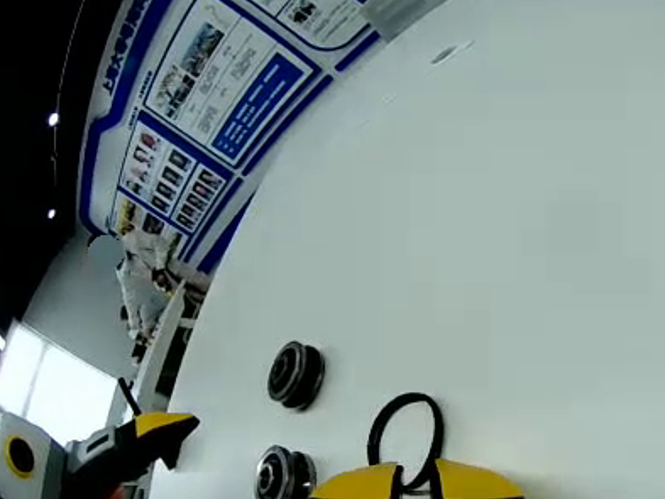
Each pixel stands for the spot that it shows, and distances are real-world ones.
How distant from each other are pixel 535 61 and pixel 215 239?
369.5 cm

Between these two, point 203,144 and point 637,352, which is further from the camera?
point 203,144

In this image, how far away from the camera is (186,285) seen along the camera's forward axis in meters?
2.324

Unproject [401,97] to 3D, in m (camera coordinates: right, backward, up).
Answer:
(0.080, -0.428, 0.199)

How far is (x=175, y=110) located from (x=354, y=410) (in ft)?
9.752

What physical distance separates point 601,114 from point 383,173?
0.201m

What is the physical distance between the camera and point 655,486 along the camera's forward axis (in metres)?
0.048

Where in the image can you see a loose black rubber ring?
(406, 425)

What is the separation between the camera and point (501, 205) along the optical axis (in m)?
0.164

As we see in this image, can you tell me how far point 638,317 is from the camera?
0.260 feet

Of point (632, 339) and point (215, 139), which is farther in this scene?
point (215, 139)

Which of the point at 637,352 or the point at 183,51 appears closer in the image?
the point at 637,352

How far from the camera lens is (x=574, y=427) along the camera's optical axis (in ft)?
0.259

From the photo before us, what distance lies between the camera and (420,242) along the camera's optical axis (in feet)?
0.675

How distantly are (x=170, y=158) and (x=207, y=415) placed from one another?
3046mm

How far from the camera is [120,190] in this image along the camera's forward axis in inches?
130.56

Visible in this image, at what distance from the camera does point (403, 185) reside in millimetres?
269

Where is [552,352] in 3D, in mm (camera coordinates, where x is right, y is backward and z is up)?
(73, -100, -34)
